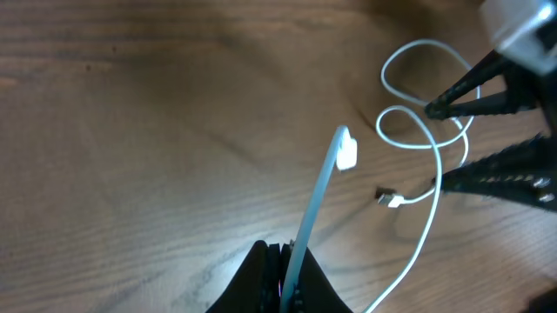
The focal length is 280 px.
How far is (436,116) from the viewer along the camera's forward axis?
254mm

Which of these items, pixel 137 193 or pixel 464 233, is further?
pixel 464 233

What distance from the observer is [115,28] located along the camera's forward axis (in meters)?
0.237

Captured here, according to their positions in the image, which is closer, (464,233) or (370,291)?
(370,291)

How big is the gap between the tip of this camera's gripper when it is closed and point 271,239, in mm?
181

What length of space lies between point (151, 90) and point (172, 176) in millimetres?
76

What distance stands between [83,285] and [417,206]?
32.7cm

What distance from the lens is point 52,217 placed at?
0.742 feet

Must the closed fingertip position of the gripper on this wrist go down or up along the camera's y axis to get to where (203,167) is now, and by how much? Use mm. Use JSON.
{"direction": "up", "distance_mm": 24}

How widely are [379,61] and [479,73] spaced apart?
0.106 metres

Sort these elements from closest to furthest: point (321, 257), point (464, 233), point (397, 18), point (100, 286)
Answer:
point (100, 286), point (321, 257), point (397, 18), point (464, 233)

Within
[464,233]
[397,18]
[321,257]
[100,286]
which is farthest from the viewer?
[464,233]

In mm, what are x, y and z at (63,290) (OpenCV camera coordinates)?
(-177, 109, 228)

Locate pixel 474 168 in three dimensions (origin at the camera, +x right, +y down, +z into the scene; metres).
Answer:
(0.131, 0.008, 0.190)

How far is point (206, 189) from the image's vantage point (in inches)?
10.06

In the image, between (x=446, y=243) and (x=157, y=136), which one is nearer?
(x=157, y=136)

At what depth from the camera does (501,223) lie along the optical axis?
33.9 cm

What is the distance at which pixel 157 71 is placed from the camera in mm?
245

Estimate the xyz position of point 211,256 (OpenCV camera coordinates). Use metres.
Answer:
(-0.063, 0.091, 0.256)

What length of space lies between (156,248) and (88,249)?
0.053m

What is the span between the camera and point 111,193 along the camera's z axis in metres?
0.237

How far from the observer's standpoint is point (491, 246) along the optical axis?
33.5cm

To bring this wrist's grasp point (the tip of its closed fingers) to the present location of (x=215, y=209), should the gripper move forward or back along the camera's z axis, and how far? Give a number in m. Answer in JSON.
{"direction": "forward", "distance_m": 0.162}

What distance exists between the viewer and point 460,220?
1.062 feet

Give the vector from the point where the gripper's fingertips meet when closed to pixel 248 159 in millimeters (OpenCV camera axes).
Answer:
(-29, -31, 170)

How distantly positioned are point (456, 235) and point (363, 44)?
0.239 metres

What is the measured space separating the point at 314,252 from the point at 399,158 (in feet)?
0.440
